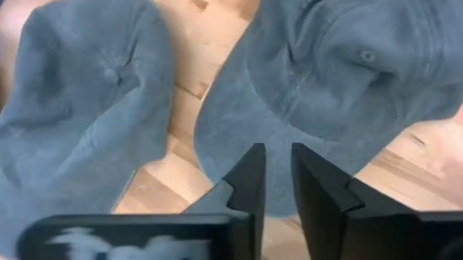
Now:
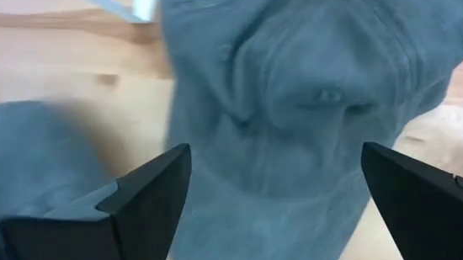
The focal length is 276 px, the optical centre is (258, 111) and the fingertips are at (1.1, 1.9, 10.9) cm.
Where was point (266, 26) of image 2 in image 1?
out of view
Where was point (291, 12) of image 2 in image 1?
out of view
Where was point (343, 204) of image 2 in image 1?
[345, 154]
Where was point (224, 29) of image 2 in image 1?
out of view
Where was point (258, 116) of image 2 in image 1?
[307, 59]
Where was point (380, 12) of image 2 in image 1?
[428, 11]
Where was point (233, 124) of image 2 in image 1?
[288, 57]
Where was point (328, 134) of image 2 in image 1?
[353, 89]
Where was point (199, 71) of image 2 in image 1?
[283, 7]
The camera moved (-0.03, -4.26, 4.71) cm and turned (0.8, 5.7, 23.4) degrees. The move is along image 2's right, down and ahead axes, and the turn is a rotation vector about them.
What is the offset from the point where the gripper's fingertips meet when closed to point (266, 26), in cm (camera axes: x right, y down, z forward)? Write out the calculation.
Same point in image 1: out of view, so can't triangulate
Estimated depth ≈ 14.0 cm
Right of the camera = (x − centre x) × depth ÷ focal length = (266 − 258) × 14.0 ÷ 276 = 0.4 cm
Down from the camera = (y − centre y) × depth ÷ focal length = (26 − 111) × 14.0 ÷ 276 = -4.3 cm
Offset = (right, down, depth) − fingertips = (0.4, -4.3, 14.0) − (1.1, 1.9, 10.9) = (-0.7, -6.2, 3.1) cm
If I closed now, would that point be between the fingertips? no
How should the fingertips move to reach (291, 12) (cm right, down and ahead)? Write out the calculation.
Same point in image 1: out of view, so can't triangulate
Estimated depth ≈ 13.8 cm
Right of the camera = (x − centre x) × depth ÷ focal length = (291 − 258) × 13.8 ÷ 276 = 1.7 cm
Down from the camera = (y − centre y) × depth ÷ focal length = (12 − 111) × 13.8 ÷ 276 = -5.0 cm
Offset = (right, down, depth) − fingertips = (1.7, -5.0, 13.8) − (1.1, 1.9, 10.9) = (0.6, -6.9, 2.9) cm
If I closed now, would that point be between the fingertips? no
